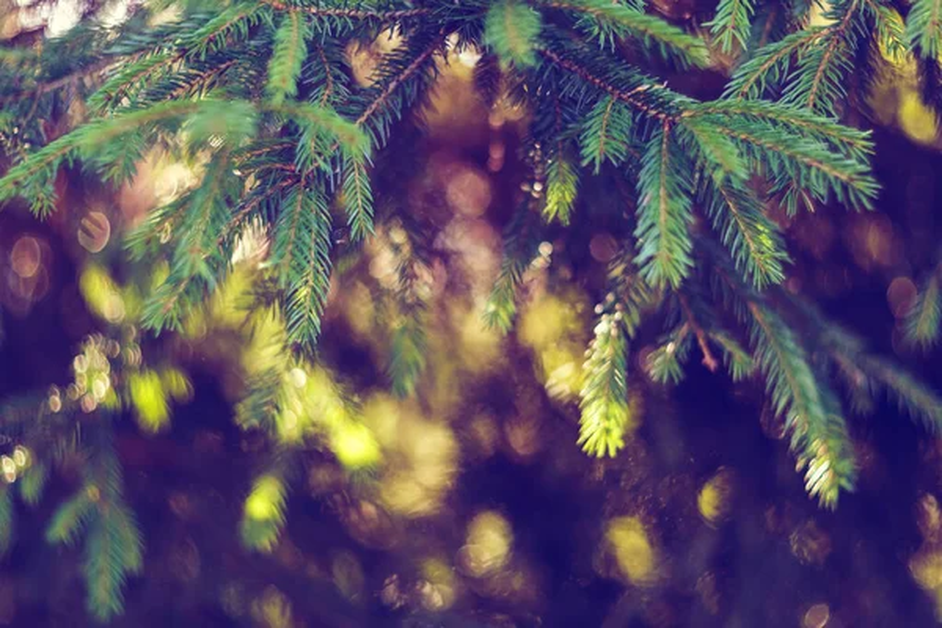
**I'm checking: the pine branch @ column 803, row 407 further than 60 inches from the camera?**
no

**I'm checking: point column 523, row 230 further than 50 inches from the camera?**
no

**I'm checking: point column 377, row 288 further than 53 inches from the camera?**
no

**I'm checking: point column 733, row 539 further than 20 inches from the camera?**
yes

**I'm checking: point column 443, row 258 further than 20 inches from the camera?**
yes

